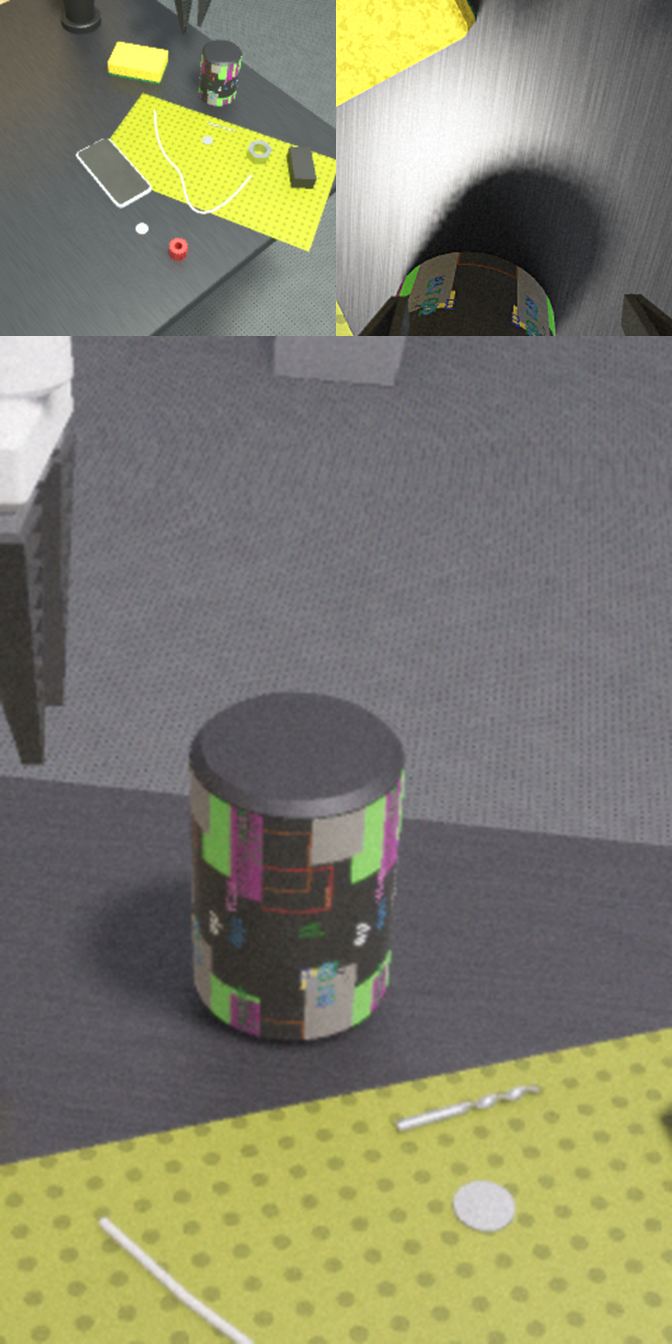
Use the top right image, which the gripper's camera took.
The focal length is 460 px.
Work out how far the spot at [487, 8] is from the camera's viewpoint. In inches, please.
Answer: 6.5 inches.
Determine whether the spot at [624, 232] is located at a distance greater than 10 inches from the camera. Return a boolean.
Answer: False
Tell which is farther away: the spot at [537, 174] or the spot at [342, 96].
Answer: The spot at [537, 174].
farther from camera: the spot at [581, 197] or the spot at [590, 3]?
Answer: The spot at [581, 197].
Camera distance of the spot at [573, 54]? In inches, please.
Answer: 6.7 inches.
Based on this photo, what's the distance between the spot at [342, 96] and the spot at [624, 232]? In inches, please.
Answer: 5.0 inches.
